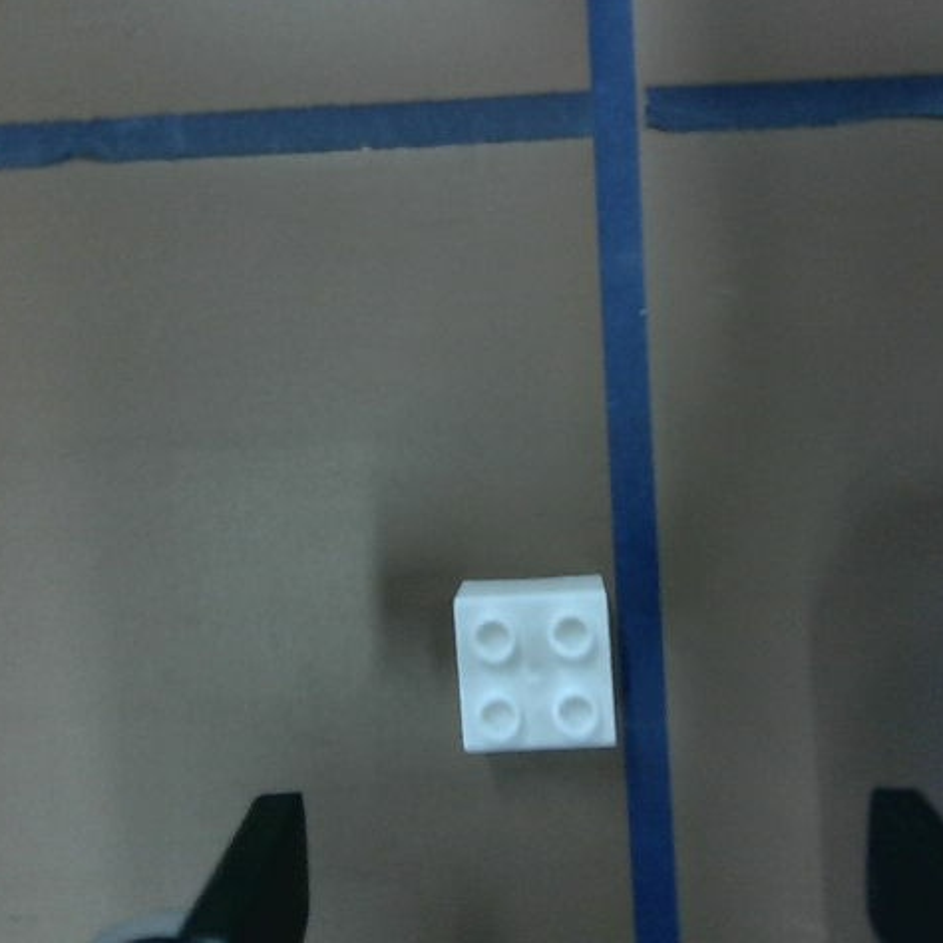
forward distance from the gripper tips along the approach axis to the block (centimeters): 1
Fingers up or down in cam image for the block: up
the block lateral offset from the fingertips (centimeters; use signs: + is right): -1
